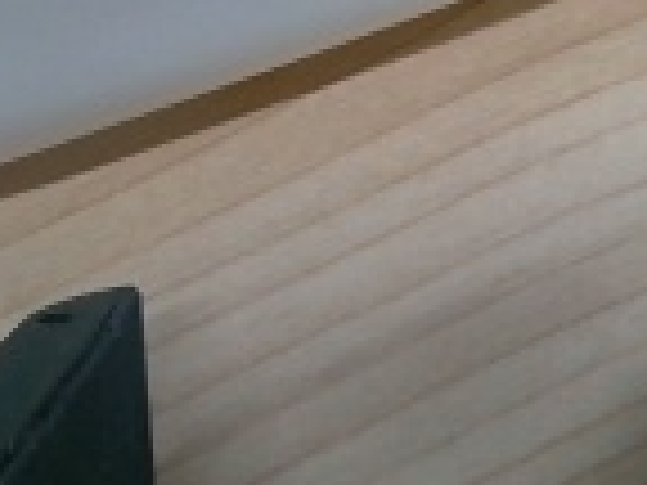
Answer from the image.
[INFO] greater camera distance (the point at (128, 47), the point at (581, 51)): The point at (581, 51).
[INFO] farther of the point at (69, 392) and the point at (186, 424): The point at (186, 424).
[INFO] the point at (550, 374) depth (from camera): 11 cm.
[INFO] Euclidean the point at (69, 392)–the point at (581, 51): 9 cm.
